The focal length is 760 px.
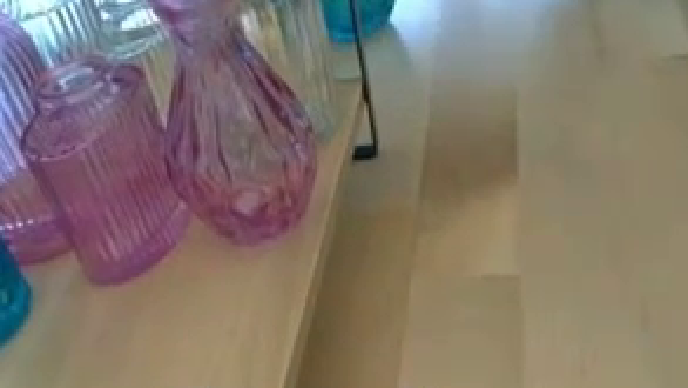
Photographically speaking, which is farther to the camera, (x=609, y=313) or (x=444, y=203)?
(x=444, y=203)

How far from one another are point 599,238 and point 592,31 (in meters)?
0.189

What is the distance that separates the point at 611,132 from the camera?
0.414 meters

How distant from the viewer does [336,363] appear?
316 millimetres

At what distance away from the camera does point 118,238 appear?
0.306 meters

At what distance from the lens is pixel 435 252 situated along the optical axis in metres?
0.363

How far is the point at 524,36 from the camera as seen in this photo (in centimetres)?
50.9

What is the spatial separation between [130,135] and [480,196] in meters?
0.176

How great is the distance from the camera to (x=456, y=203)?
0.389m

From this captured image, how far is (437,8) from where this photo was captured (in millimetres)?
563

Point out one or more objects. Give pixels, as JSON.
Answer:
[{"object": "shelf", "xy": [177, 377]}]

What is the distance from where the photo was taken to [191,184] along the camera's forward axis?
0.294 meters

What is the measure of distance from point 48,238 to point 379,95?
232 millimetres

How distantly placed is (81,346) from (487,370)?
16.0cm

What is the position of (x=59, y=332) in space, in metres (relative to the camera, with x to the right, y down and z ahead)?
(-0.116, 0.056, 0.293)

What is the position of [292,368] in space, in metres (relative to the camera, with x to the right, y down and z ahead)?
(-0.019, 0.061, 0.265)

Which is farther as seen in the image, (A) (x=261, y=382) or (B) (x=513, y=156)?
(B) (x=513, y=156)

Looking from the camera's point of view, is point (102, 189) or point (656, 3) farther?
point (656, 3)
